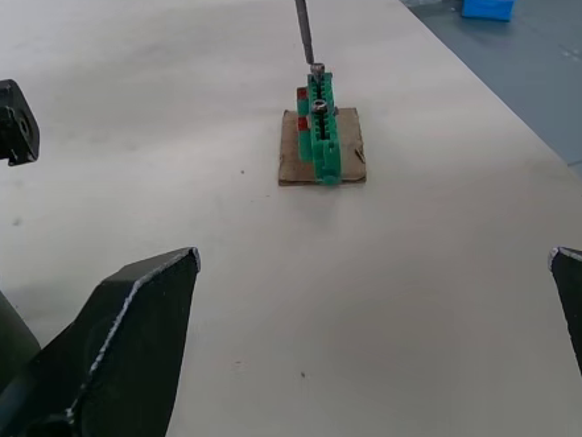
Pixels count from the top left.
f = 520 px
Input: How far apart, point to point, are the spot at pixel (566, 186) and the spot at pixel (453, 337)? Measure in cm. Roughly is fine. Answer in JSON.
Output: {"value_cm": 7}
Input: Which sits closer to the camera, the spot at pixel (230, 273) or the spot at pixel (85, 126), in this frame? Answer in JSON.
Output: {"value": "spot at pixel (230, 273)"}
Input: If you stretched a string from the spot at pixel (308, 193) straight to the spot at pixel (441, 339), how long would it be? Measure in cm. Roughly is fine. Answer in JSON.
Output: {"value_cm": 6}
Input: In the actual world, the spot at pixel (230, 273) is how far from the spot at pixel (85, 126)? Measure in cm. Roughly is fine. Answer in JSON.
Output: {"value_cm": 9}
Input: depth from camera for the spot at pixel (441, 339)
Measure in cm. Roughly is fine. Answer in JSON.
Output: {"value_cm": 12}
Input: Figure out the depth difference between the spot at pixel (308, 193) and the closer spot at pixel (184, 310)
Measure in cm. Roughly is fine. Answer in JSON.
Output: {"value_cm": 6}
